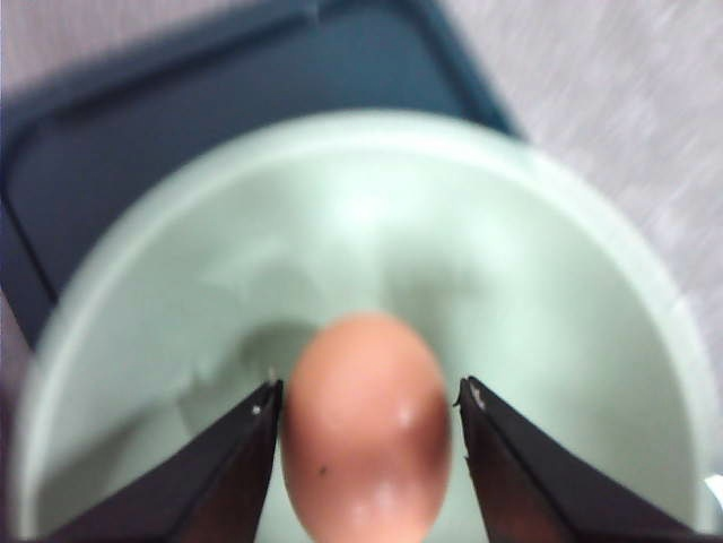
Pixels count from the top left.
### in the picture how much farther away the surface at column 580, row 153 is than the surface at column 128, row 197
35 mm

### Quick one: the surface at column 360, row 91 or the surface at column 324, row 266, which is farther out from the camera?
the surface at column 360, row 91

### Range to the surface at column 16, row 125?
161 mm

### What's the camera depth reading for the surface at column 314, row 18?
185 mm

### At what distance from the camera does the surface at column 243, row 361 appear?
147 mm

### What distance separates the surface at column 314, row 18 from the surface at column 360, row 91?
30 mm

